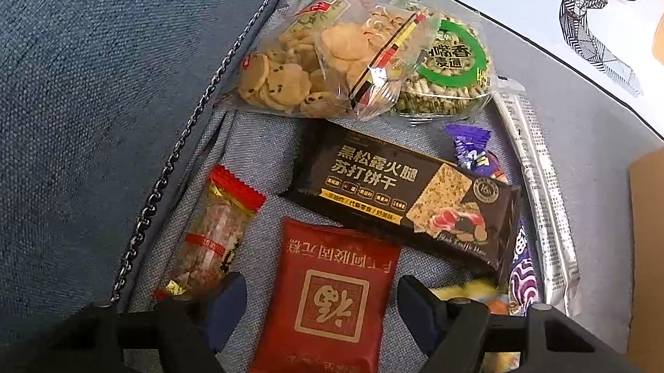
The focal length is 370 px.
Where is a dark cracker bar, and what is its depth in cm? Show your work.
Position in the image: (404, 199)
Opposite edges: (393, 240), (423, 154)
Size in the image = √((423 - 393)² + (240 - 154)²) = 91 px
Physical size ≈ 4.3 cm
Depth = focal length × physical size / size in the image = 370 × 4.3 / 91 = 17.5 cm
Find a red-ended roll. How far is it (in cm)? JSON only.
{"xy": [214, 234], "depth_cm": 15.7}
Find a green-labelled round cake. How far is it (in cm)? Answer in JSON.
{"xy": [454, 64], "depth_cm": 20.0}
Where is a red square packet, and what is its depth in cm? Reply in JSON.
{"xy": [329, 304], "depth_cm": 15.8}
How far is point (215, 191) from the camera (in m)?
0.165
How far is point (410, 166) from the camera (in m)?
0.169
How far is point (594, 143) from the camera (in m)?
0.237
